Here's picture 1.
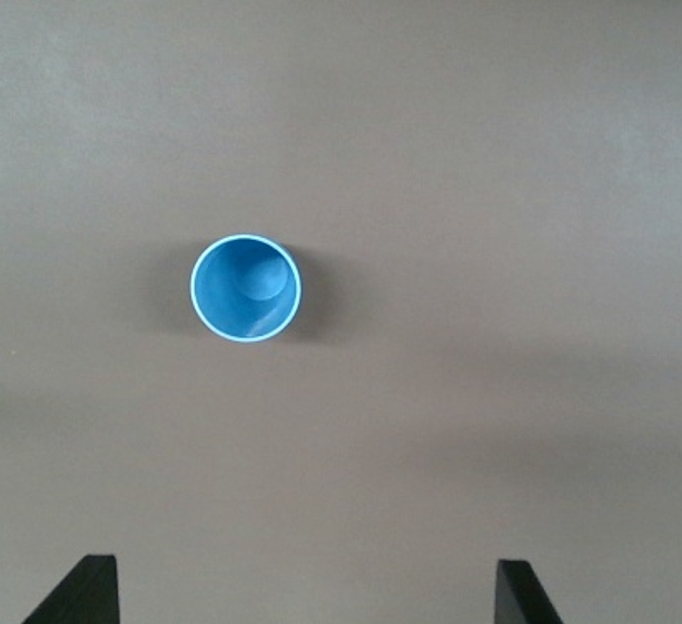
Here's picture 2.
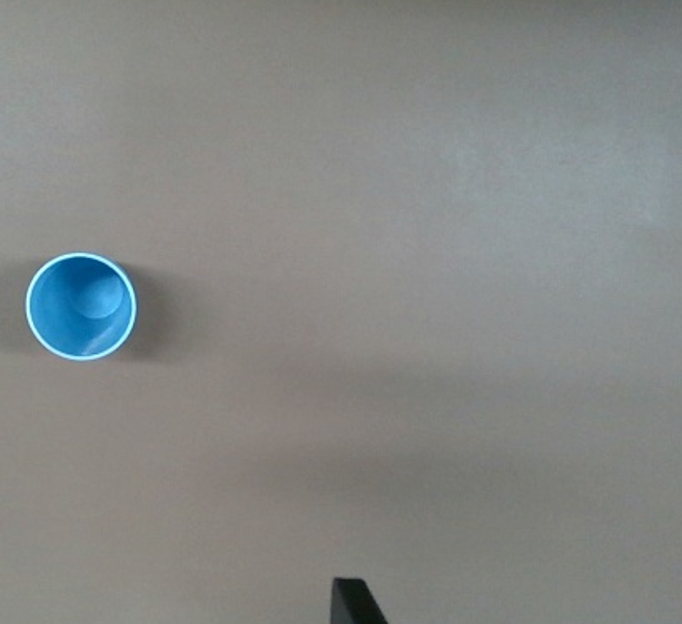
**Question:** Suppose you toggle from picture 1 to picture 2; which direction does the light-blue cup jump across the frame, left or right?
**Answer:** left

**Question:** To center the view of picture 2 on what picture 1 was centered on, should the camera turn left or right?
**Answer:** left

